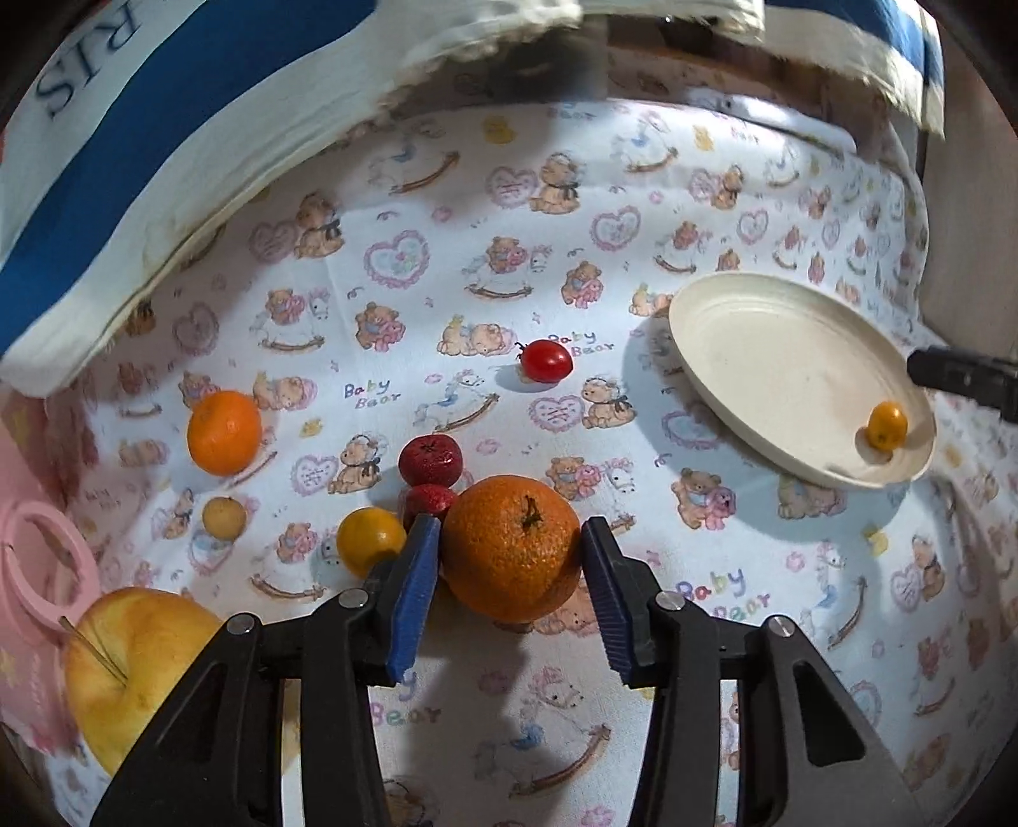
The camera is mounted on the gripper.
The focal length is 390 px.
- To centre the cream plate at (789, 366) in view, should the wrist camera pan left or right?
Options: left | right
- right
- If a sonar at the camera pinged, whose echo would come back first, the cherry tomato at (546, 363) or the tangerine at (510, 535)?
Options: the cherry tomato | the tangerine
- the tangerine
